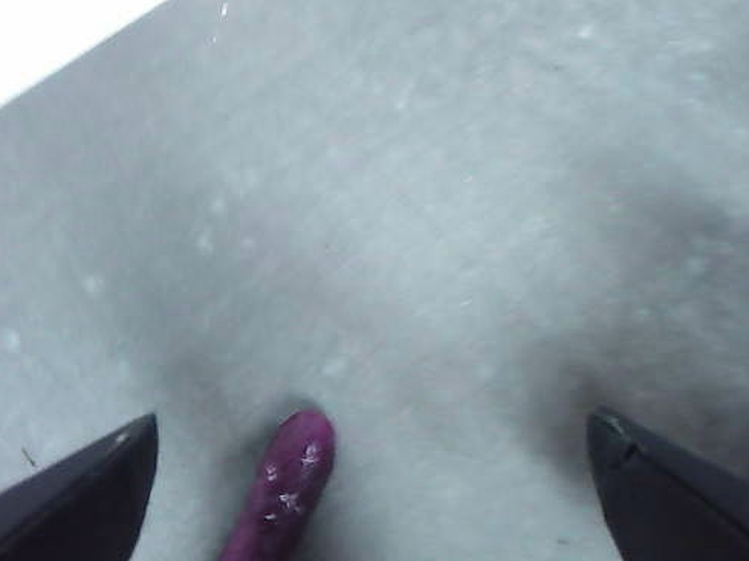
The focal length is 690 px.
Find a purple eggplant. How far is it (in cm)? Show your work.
Location: (298, 459)
Endpoints: (234, 528), (289, 553)
Apparent span = sqrt((289 - 234)**2 + (553 - 528)**2) = 60 px
Real span ~ 3.3 cm
Distance from the camera = focal length * real span / apparent span = 690 * 3.3 / 60 = 38.0 cm
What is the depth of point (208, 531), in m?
0.41
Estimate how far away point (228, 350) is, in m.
0.46
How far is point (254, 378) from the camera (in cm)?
45.0
